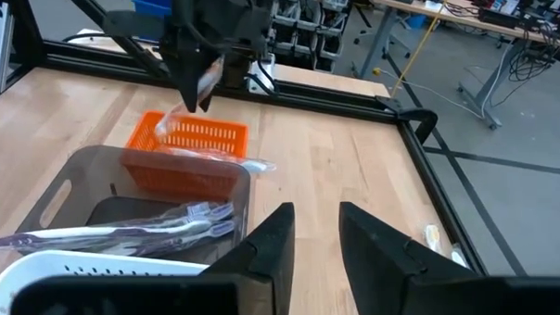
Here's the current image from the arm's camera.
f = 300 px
the spot at [384, 75] further than 2 metres from cam
(Y/N) -> Y
Range to the spot at [488, 182]? Reply in plain English. -> It's 1.94 metres away.
How far does the spot at [340, 194] lie from the point of view of this shot? Reply in plain English. -> Depth: 0.47 metres.
The spot at [407, 18]: less than 7 metres from camera? (Y/N) -> Y
How far from the camera would you say the spot at [542, 44] is? Reply in plain English. -> Depth: 2.15 metres.
What's the z-distance of the spot at [534, 255] from the camera? Reply in plain English. -> Looks like 1.55 metres.
Give the depth of the spot at [135, 120] relative to the camera. Reply in plain English. -> Looks like 0.51 metres.
